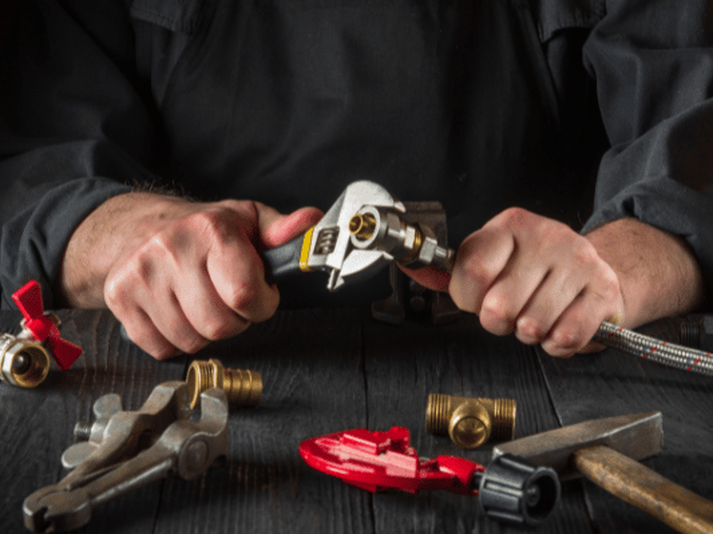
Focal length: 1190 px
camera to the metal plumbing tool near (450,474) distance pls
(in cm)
I'd estimate 65.4 cm.
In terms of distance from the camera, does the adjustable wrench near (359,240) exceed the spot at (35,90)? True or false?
False
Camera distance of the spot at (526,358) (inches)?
I'd estimate 32.6 in.
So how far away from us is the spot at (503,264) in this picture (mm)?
Its depth is about 778 mm.
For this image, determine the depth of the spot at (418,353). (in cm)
The depth is 82.9 cm.
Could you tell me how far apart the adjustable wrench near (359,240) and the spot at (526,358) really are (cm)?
Estimated: 18.1 cm.
